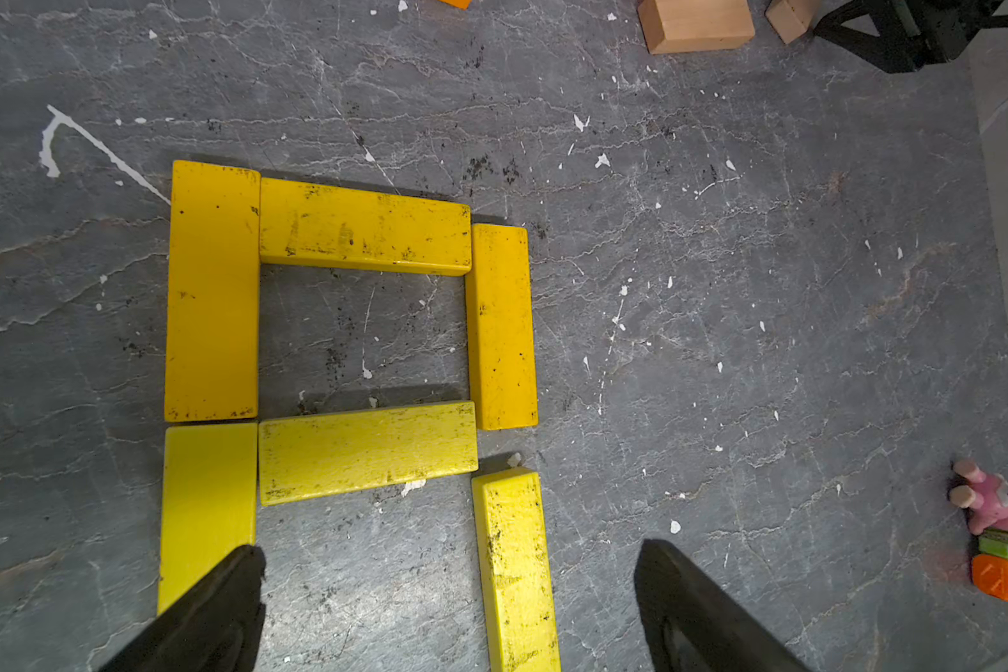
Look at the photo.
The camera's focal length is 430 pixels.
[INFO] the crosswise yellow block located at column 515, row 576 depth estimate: 192 mm
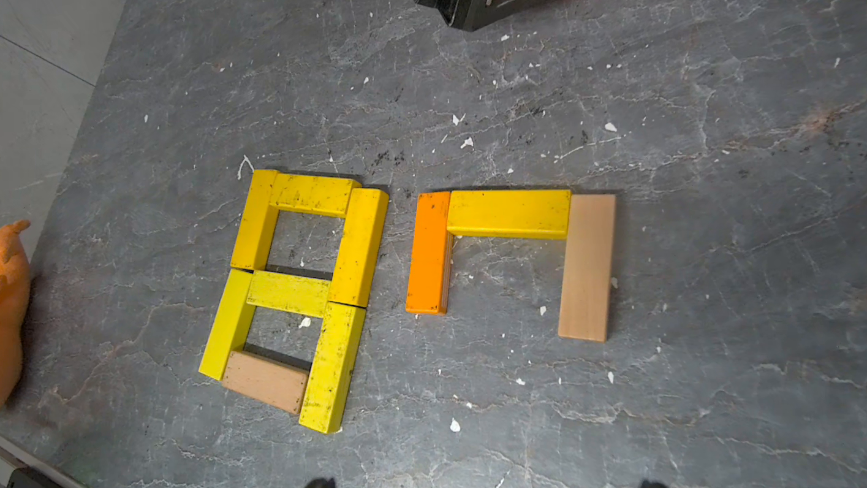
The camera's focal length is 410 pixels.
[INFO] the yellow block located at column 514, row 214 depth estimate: 291 mm
